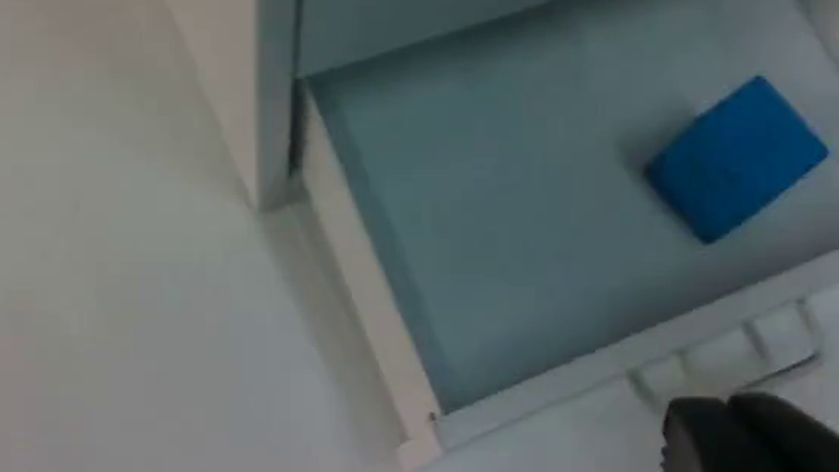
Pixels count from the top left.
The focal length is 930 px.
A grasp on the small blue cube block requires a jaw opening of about 5.0 cm.
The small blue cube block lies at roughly 43.9 cm from the camera.
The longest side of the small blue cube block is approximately 7.2 cm.
